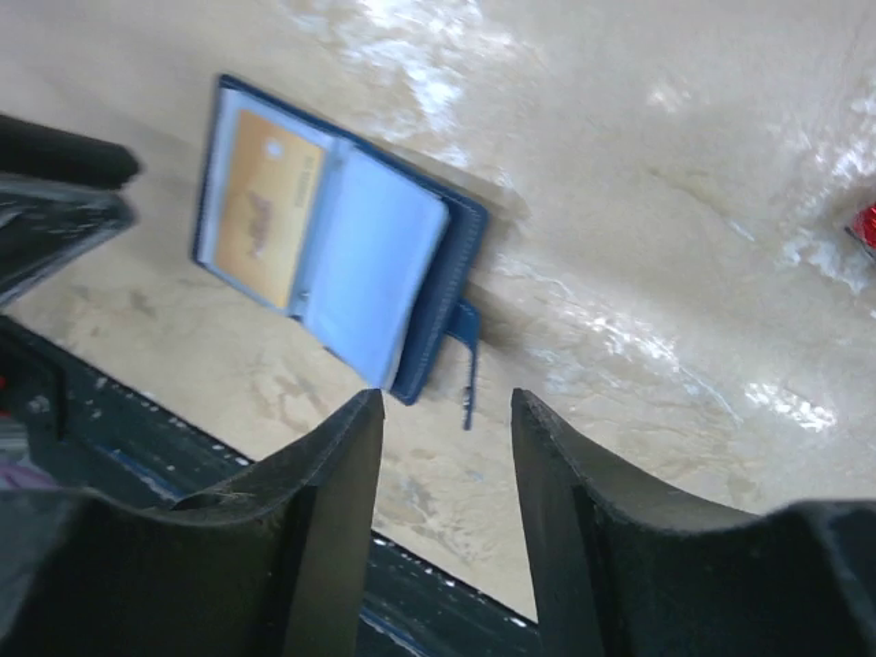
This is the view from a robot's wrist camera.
dist the gold card at (275, 170) to the wallet at (320, 225), in centimeters?
About 3 cm.

How far into the scene is the wallet at (320, 225), counting from the camera, in centimeters?
About 25 cm.

What's the end-to-end length of the gold card at (275, 170), in centimeters?
About 8 cm.

